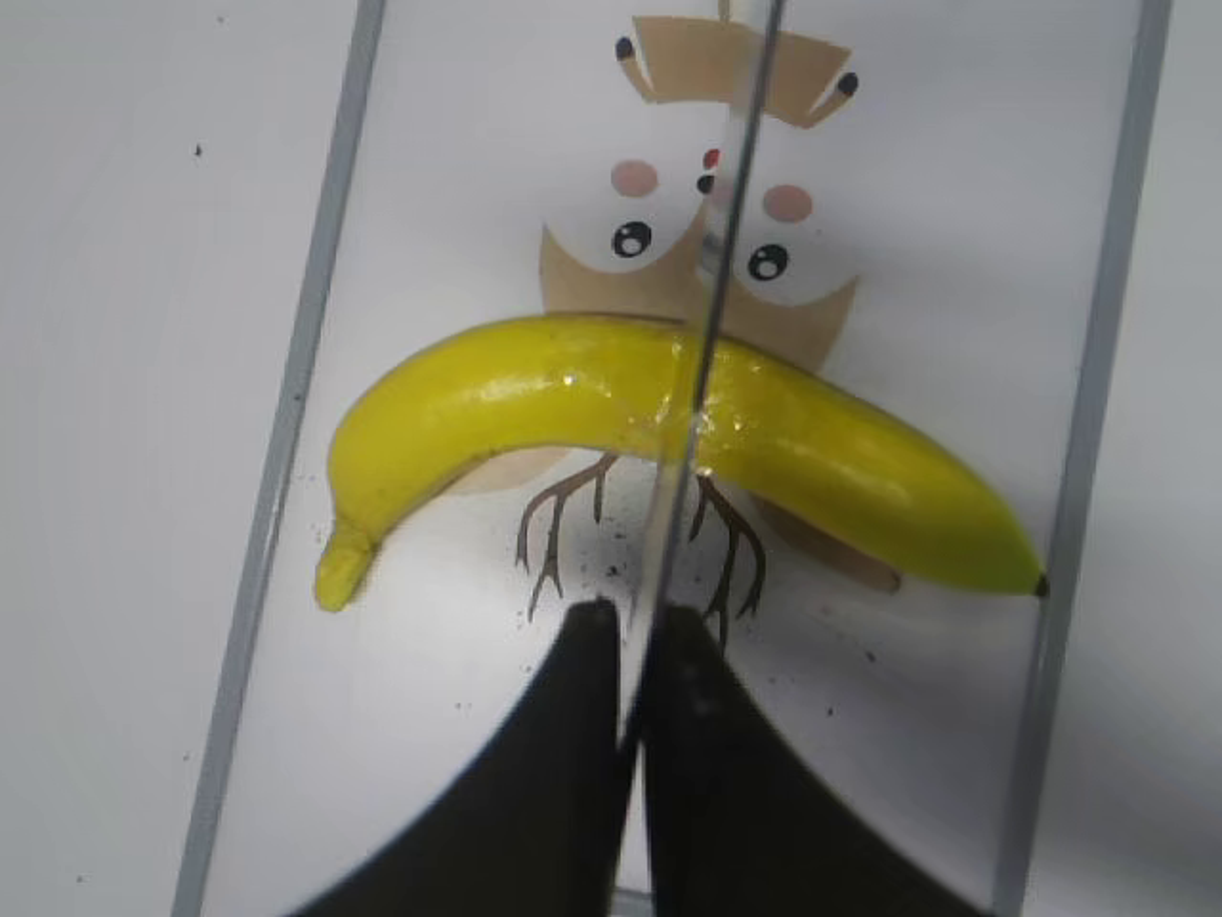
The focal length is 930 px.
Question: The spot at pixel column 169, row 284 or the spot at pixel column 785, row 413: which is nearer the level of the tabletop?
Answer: the spot at pixel column 169, row 284

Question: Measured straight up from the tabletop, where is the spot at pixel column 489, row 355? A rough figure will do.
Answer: roughly 39 mm

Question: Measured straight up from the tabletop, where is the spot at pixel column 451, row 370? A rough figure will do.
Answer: roughly 38 mm

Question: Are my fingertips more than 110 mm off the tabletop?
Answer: yes

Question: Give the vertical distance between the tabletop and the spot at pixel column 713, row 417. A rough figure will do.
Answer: roughly 39 mm

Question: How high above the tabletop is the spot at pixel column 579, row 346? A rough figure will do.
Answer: roughly 40 mm

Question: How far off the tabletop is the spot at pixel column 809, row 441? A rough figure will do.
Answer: roughly 39 mm

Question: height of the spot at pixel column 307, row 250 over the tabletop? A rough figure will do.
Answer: roughly 0 mm

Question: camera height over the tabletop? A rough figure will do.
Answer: roughly 265 mm

